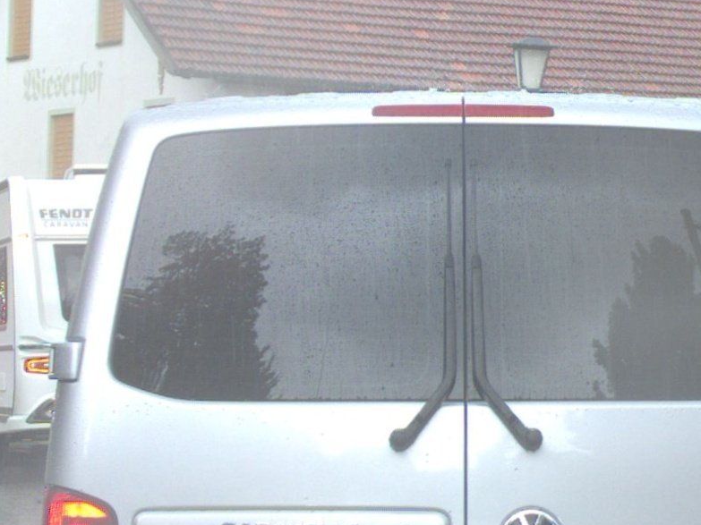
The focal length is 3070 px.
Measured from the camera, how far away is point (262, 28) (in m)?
47.4

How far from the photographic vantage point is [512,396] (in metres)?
6.27

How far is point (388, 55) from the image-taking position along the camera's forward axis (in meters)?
47.6

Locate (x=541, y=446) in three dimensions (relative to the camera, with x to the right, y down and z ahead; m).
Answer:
(0.39, 0.37, 6.21)

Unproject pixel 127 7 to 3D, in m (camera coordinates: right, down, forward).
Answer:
(-3.64, -4.15, 50.79)

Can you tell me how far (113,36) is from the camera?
5133 centimetres

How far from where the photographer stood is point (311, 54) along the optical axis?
154 feet

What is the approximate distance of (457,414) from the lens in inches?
248

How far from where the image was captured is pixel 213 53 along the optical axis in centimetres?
4616

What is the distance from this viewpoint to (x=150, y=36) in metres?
49.9

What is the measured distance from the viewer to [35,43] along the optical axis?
54.3m
